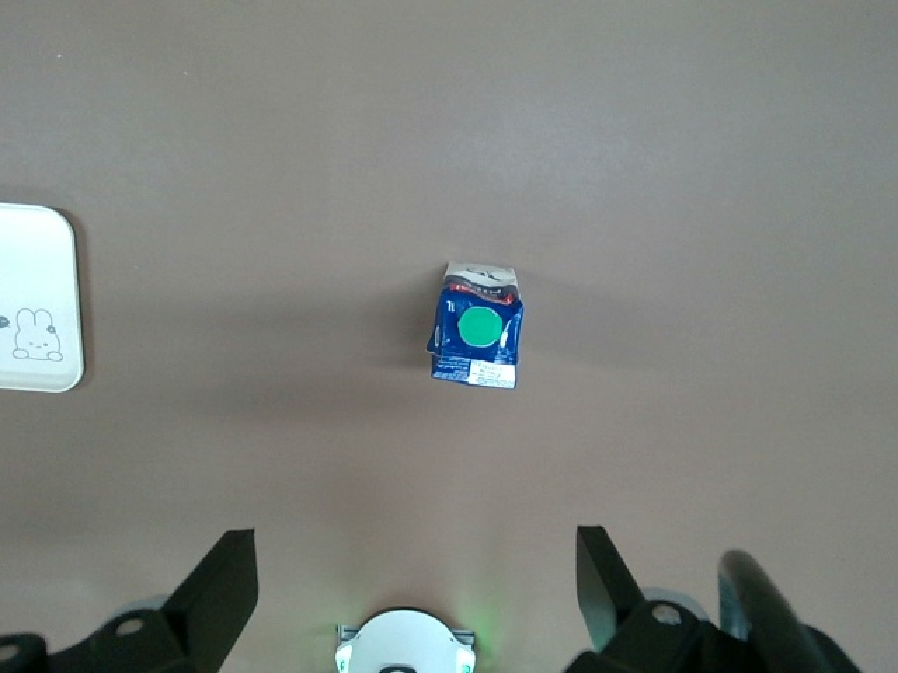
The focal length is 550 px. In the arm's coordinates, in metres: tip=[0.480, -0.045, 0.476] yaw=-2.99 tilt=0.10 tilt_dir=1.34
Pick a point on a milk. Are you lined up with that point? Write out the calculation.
Milk: pixel (476, 330)
Where the gripper would land: (448, 339)
Gap right in the image ≈ 0.023 m
Gap up in the image ≈ 0.009 m
Image right, in the arm's axes = (cos(yaw), sin(yaw)) = (cos(-2.99), sin(-2.99)) = (-0.989, -0.151)
Image up, in the arm's axes = (-sin(yaw), cos(yaw)) = (0.151, -0.989)
Move = gap right × image right + gap up × image up = 0.023 × (-0.989, -0.151) + 0.009 × (0.151, -0.989) = (-0.021, -0.012) m
New position = tip + move = (0.480, -0.045) + (-0.021, -0.012) = (0.459, -0.057) m
Length of the move = √((-0.021)² + (-0.012)²) = 0.024 m
Lined up (within 0.02 m)? 0.024 ≥ 0.02, so no
